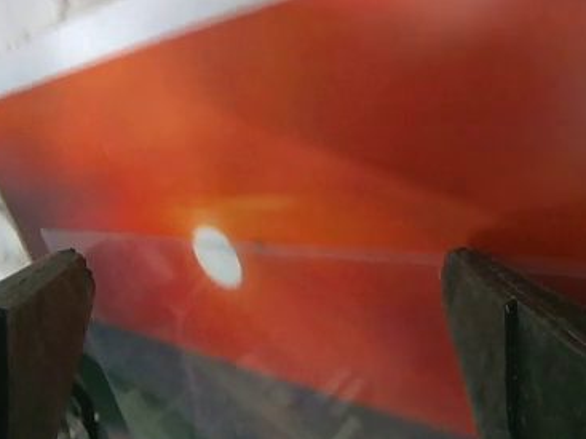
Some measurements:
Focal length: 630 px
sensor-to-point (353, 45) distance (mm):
147
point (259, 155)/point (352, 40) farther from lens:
point (259, 155)
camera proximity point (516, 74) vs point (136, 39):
point (516, 74)
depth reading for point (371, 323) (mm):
190
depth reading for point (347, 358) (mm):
206
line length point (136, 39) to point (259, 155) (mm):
61
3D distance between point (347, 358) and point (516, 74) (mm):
115
